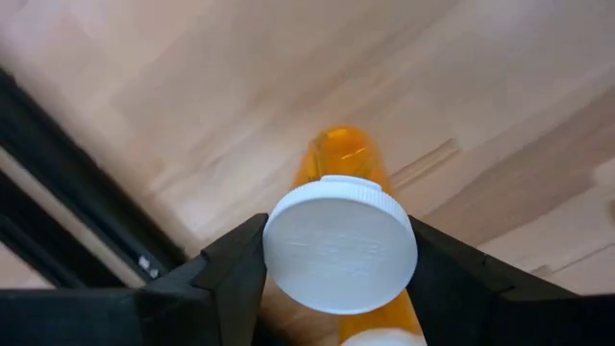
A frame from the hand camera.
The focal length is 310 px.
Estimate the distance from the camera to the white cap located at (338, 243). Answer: 8.8 centimetres.
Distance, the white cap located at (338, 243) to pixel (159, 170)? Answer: 14.6 centimetres.
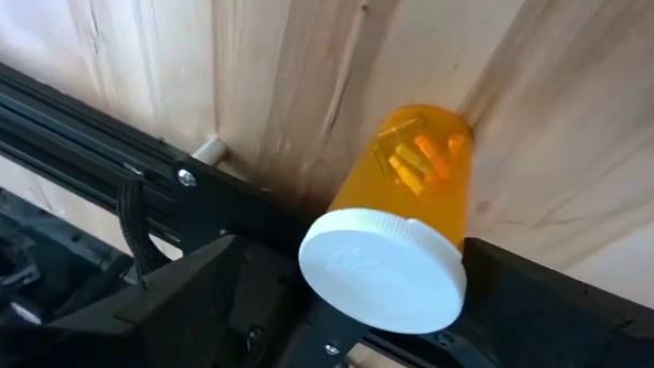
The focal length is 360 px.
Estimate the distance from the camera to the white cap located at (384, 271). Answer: 9.4 centimetres.
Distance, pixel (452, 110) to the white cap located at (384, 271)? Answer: 7.6 centimetres.
